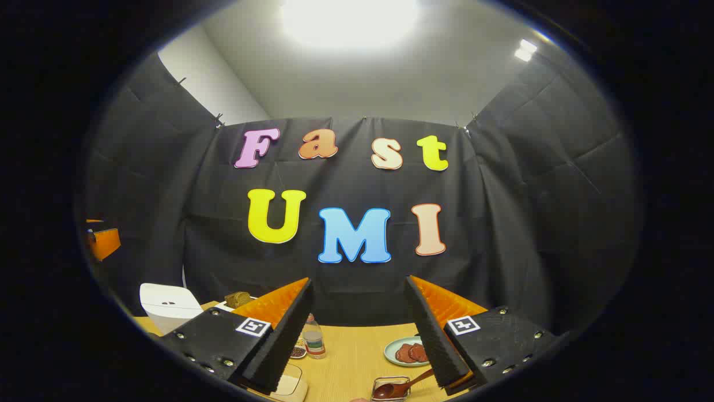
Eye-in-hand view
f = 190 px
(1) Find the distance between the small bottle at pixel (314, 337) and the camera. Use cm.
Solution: Approximately 36.4 centimetres.
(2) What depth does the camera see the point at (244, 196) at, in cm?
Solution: I'd say 88.2 centimetres.
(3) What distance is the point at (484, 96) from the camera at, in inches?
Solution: Close to 63.4 inches.
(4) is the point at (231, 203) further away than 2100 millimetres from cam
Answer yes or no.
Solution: No.
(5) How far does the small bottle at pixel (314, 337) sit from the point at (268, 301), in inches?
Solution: Best guess: 17.6 inches.
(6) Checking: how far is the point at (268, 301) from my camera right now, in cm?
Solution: Maybe 9.4 centimetres.
